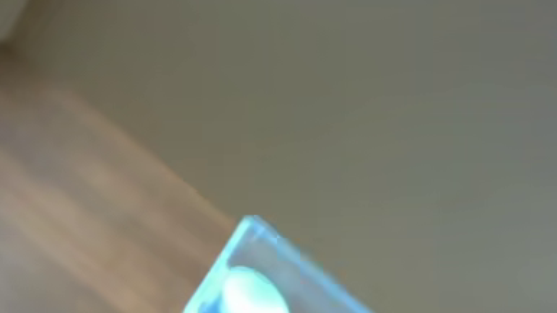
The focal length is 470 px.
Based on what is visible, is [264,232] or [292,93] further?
[292,93]

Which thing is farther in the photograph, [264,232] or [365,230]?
[365,230]

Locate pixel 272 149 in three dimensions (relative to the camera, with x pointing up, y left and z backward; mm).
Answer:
(13, 13, -874)

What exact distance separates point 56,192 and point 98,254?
0.392 feet

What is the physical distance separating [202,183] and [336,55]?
0.353 meters

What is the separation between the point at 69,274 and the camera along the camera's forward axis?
569mm

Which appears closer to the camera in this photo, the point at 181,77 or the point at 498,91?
the point at 498,91

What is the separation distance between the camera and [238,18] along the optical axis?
815 millimetres

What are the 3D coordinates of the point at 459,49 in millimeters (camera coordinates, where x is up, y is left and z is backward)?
(171, -290, -774)

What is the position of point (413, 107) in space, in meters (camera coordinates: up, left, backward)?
(0.083, -0.228, -0.812)

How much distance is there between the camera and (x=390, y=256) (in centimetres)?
90.5

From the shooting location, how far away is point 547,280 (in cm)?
87.2

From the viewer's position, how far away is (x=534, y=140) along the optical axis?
0.799 meters

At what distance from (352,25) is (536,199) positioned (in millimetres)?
438

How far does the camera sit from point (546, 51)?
2.481ft

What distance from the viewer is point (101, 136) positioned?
2.833 ft

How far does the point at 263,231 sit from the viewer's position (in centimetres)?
69.6

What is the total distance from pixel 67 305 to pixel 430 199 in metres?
0.623

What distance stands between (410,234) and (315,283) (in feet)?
0.881

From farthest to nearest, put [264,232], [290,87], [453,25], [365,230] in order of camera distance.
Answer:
[365,230], [290,87], [453,25], [264,232]

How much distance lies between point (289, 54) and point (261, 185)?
250 millimetres

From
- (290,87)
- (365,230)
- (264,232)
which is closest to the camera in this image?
(264,232)

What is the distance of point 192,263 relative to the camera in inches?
29.44
